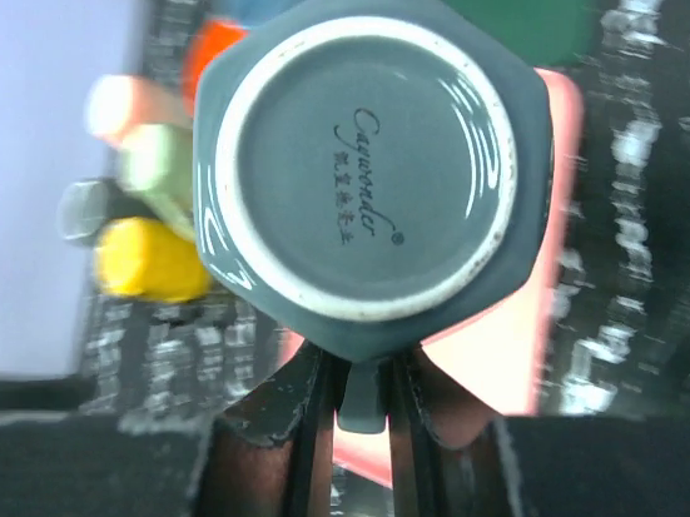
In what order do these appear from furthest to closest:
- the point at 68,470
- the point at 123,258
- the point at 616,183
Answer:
the point at 123,258 > the point at 616,183 > the point at 68,470

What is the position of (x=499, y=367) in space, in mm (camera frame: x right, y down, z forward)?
(104, 74, 325)

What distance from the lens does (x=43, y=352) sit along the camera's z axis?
2.395 ft

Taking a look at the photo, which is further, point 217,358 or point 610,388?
point 217,358

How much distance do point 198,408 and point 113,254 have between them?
18.8cm

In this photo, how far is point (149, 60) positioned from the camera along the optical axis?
76.3 cm

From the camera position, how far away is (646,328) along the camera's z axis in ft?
0.90

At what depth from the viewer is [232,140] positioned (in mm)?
76

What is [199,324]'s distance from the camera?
1.841 feet

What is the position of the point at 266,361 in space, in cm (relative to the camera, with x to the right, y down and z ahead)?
(-7.6, 10.0, 47.9)

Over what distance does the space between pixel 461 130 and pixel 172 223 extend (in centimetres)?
52.0

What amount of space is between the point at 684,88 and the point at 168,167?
0.43 m

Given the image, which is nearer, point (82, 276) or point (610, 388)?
point (610, 388)

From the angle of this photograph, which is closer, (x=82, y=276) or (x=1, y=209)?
(x=1, y=209)

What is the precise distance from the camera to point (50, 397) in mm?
310

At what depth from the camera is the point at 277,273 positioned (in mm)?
76

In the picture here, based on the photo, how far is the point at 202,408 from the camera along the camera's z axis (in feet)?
1.75

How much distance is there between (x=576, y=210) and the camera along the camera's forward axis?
31.2cm

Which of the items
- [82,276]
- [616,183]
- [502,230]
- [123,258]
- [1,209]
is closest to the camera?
[502,230]

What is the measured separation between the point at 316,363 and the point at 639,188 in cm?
27.0

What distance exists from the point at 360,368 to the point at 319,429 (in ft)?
0.10

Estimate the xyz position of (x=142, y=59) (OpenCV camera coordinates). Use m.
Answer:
(-0.317, -0.311, 0.781)

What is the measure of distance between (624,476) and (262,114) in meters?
0.07
